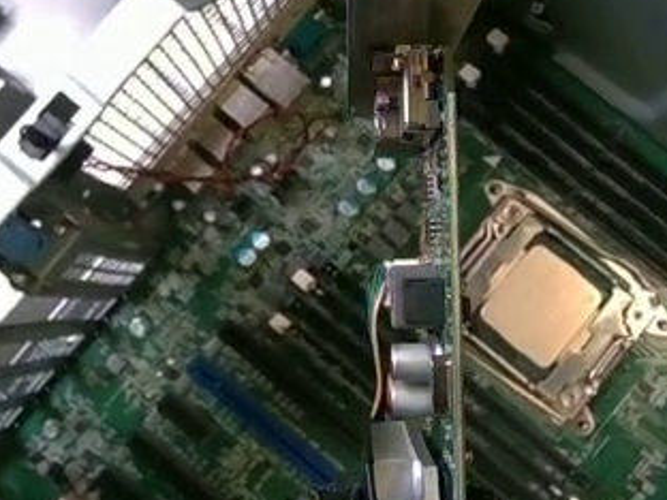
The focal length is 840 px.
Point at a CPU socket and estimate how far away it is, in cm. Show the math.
Pixel: (561, 308)
Edge pixels: (489, 370), (591, 244)
Span in the image = sqrt((591 - 489)^2 + (370 - 244)^2) = 162 px
True span: about 7.1 cm
Depth = focal length * true span / span in the image = 840 * 7.1 / 162 = 36.8 cm
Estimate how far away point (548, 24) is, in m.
0.36
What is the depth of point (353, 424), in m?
0.36
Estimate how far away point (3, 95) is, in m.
0.37
